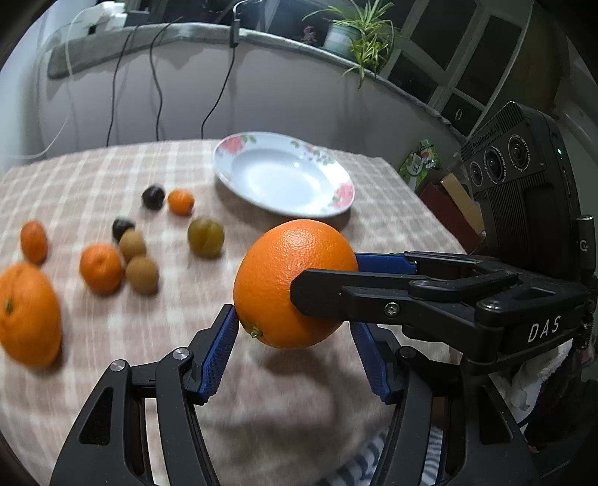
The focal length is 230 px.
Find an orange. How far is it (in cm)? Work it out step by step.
Position in the image: (298, 245)
Opposite edges: (275, 347), (311, 220)
Size in pixels = sqrt((311 - 275)**2 + (347 - 220)**2) = 132 px
Real size ~ 6.6 cm
Depth = focal length * real size / size in pixels = 230 * 6.6 / 132 = 11.5 cm
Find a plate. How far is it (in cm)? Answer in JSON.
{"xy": [287, 176], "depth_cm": 29.6}
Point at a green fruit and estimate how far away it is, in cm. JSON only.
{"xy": [204, 233], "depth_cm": 17.3}
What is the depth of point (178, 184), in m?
0.232
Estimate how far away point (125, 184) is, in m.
0.204
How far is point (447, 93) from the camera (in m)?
1.325
